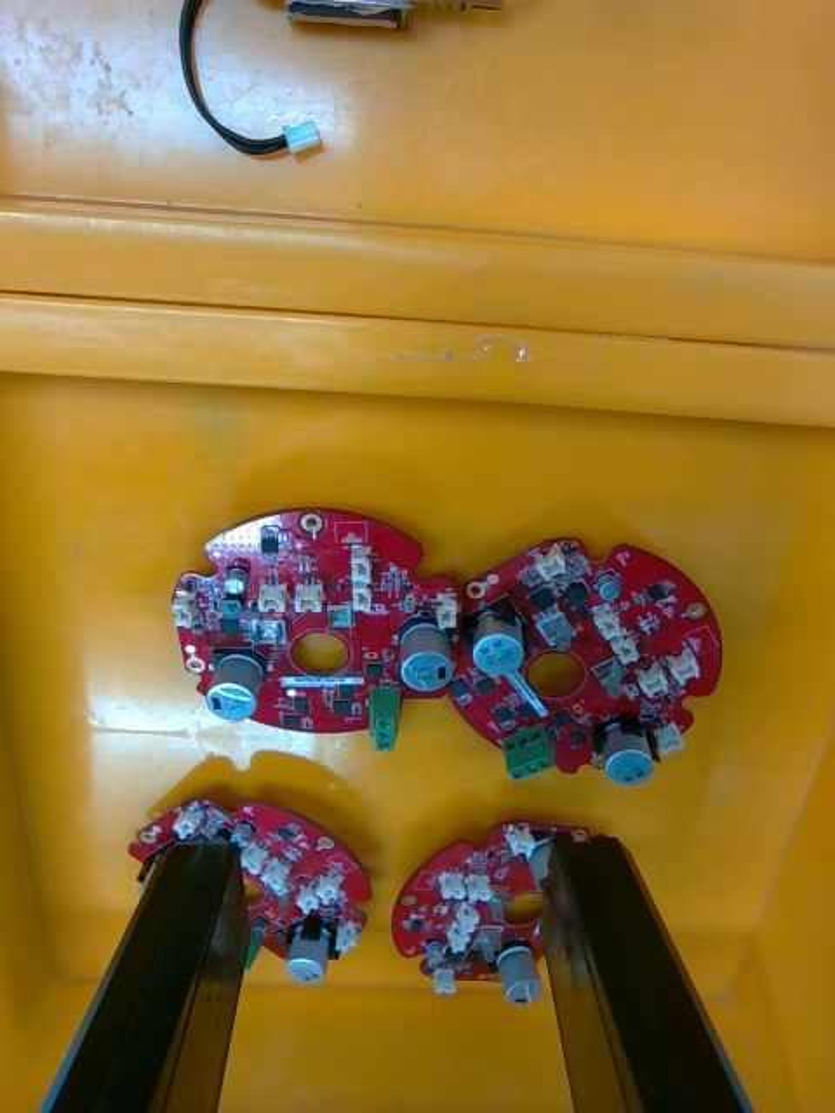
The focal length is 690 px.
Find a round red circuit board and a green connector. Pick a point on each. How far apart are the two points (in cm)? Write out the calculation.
Round red circuit board: at (635, 632), depth: about 22.2 cm
Green connector: at (531, 752), depth: about 23.7 cm
Offset in the image plane: about 5.4 cm
Depth offset = 23.7 - 22.2 = 1.5 cm
Total distance = sqrt(offset in the image plane^2 + depth offset^2) = sqrt(5.4^2 + 1.5^2) = 5.6 cm
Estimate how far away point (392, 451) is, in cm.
20.7
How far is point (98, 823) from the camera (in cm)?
26.1
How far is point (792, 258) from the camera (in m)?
0.188
